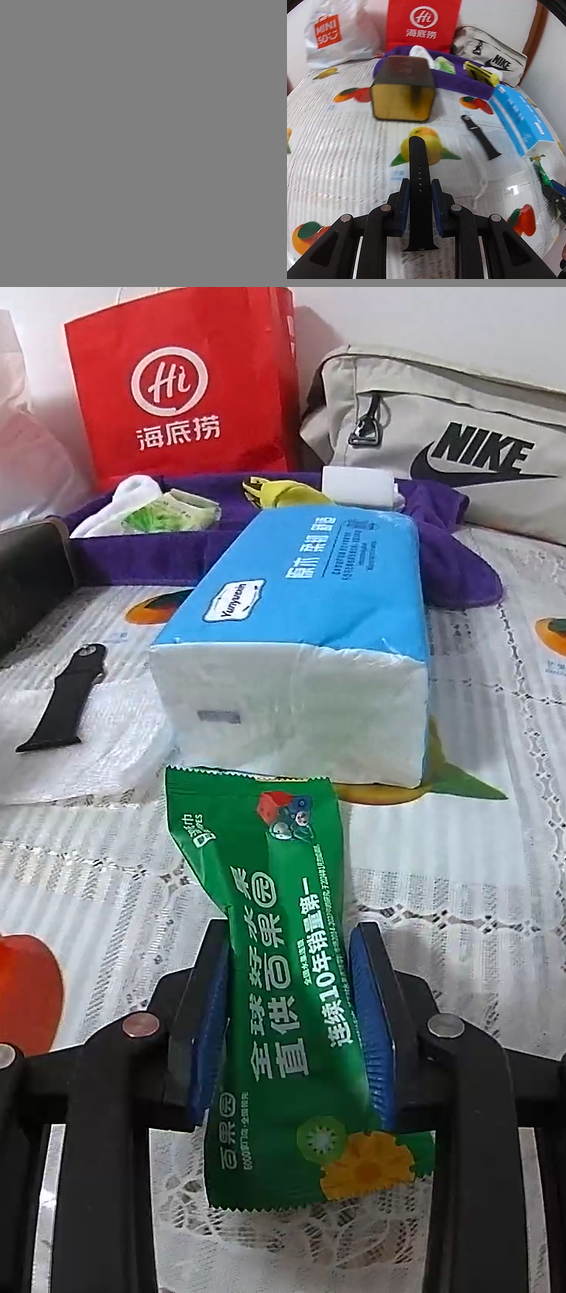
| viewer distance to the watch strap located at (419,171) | 128 mm |
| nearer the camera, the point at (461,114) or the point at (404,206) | the point at (404,206) |
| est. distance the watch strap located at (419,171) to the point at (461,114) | 144 mm |
